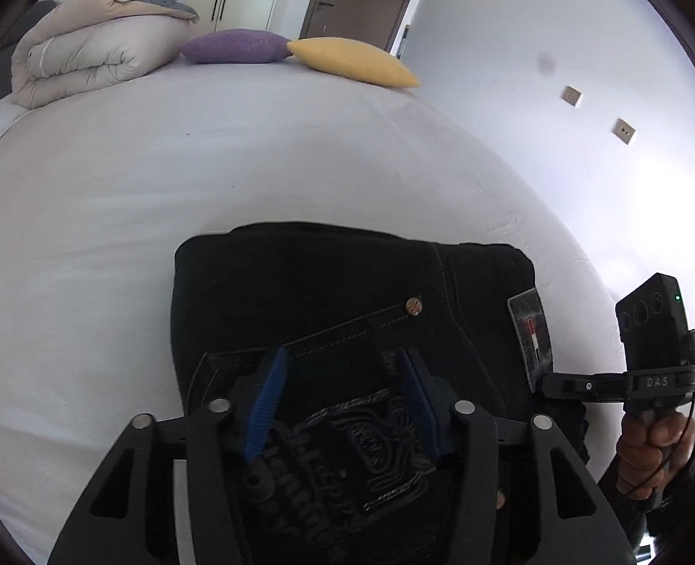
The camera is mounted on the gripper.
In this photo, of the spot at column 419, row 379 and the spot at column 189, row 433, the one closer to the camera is the spot at column 189, row 433.
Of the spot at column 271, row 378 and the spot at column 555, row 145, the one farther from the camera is the spot at column 555, row 145.
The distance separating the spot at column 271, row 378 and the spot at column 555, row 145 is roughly 152.2 centimeters.
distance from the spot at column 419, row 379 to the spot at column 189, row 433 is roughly 7.9 centimeters
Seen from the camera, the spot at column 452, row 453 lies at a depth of 6.1 centimeters.
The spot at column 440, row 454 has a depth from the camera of 6.1 centimeters.
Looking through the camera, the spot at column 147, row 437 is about 5.3 centimeters away.
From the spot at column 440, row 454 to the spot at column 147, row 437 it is 8.1 centimeters.
